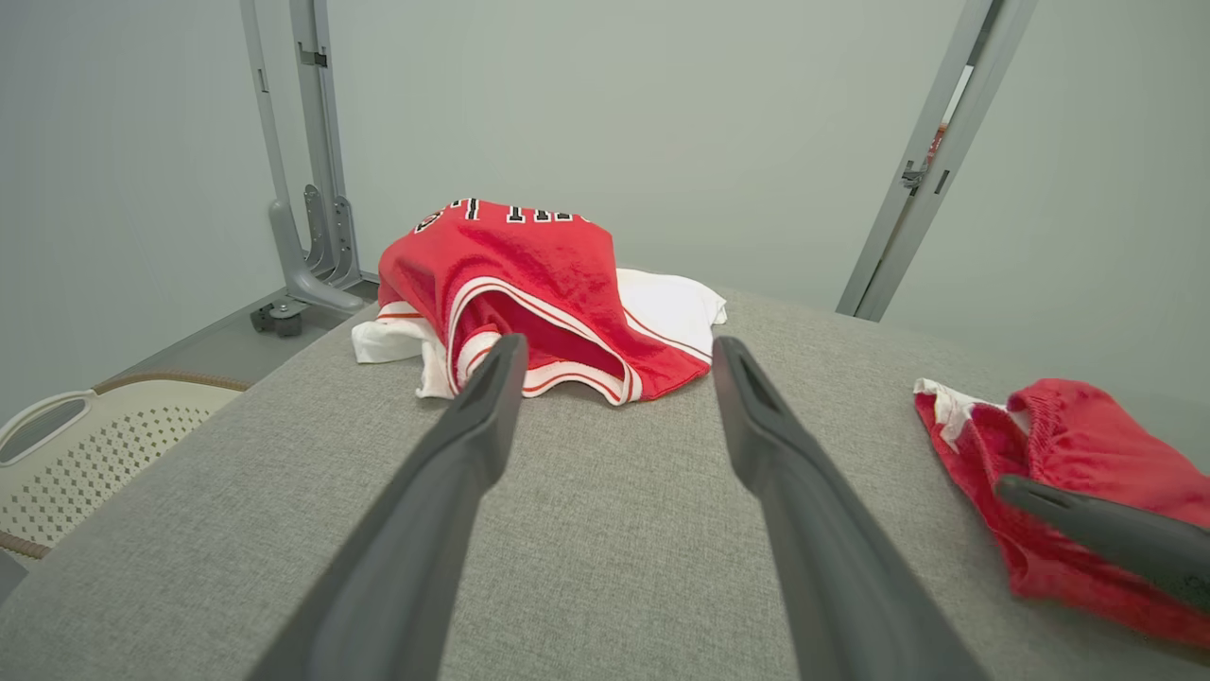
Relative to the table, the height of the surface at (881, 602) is 15.9cm.
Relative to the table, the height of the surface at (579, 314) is 3.6cm.
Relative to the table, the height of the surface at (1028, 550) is 1.9cm.
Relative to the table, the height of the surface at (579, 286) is 5.2cm.
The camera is 21.4cm above the table.
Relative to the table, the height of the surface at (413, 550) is 15.2cm.
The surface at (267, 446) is 0.0cm above the table.
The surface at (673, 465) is 0.0cm above the table.
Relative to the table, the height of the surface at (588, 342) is 2.6cm.
